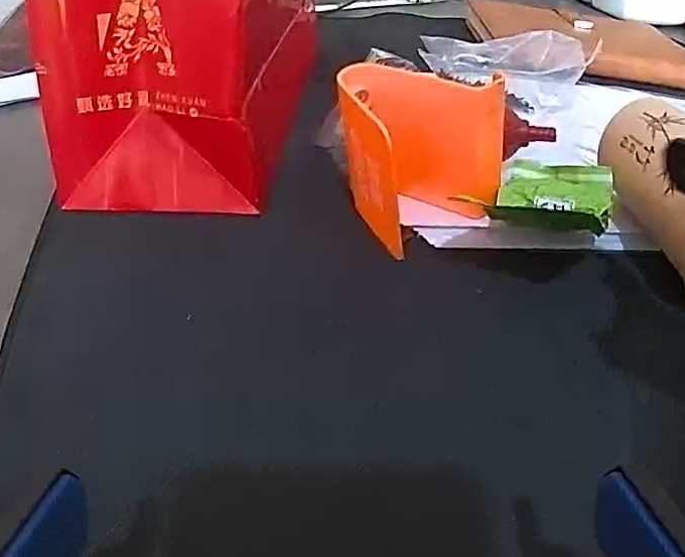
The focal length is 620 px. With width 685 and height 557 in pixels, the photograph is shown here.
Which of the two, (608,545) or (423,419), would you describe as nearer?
(608,545)

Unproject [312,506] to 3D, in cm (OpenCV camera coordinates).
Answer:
(-0.8, 6.5, 16.8)

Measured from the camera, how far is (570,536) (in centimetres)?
15.9

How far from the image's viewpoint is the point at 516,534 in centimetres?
16.0

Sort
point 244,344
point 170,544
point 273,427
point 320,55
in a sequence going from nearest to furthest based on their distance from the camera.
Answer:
point 170,544, point 273,427, point 244,344, point 320,55

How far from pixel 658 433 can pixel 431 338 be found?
0.293 feet

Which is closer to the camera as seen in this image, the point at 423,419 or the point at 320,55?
the point at 423,419

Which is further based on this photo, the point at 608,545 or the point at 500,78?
the point at 500,78

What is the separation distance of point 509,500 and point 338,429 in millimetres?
57

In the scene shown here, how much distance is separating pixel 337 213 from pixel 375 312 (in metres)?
0.07

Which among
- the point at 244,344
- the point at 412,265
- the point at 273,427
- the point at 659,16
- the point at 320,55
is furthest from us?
the point at 659,16

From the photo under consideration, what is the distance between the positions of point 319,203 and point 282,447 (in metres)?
0.14

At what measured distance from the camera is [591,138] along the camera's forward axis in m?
0.36

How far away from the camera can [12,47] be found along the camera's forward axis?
557 millimetres

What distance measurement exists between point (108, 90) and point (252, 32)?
0.07 meters

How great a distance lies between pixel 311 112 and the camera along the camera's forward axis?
1.273ft

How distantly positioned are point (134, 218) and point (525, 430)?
0.20 meters

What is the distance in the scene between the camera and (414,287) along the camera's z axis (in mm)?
247

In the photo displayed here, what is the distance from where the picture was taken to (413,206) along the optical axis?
283 mm

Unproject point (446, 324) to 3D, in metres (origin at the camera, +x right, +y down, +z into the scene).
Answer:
(0.039, 0.017, 0.230)

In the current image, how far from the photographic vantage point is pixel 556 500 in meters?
0.17

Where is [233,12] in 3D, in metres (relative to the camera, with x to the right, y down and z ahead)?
(-0.044, -0.106, 0.229)

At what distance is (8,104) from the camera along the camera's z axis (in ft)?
1.40
